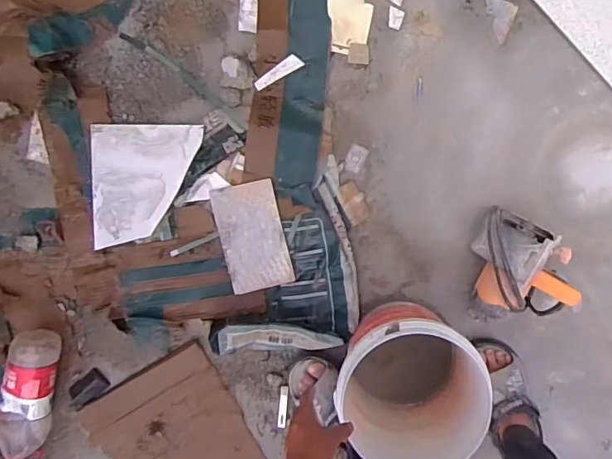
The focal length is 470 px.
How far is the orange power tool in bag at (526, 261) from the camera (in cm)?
97.6
